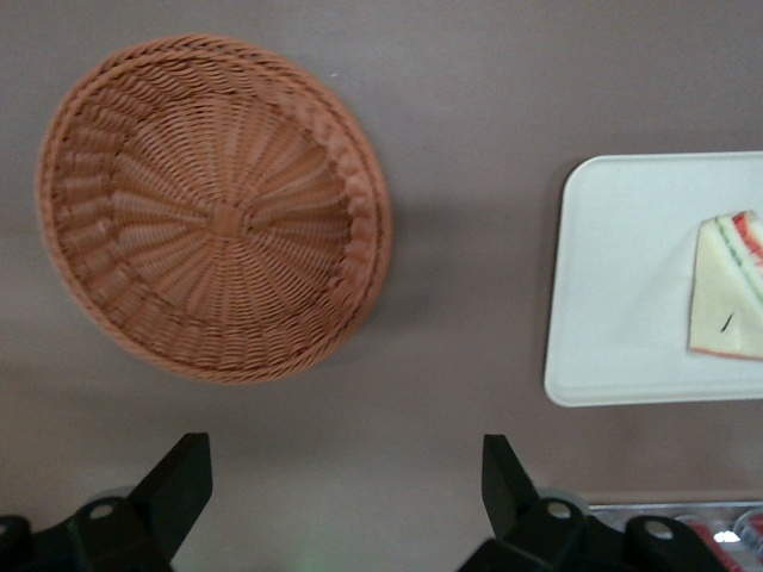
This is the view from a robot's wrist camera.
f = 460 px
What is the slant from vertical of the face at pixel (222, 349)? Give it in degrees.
About 34°

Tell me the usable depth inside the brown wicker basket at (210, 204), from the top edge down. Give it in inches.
About 1.8 in

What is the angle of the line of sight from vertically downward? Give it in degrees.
About 19°

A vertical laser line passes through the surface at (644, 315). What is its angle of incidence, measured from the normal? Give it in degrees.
About 1°

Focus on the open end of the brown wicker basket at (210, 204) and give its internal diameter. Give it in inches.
About 10.8 in

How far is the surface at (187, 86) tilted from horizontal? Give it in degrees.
About 57°

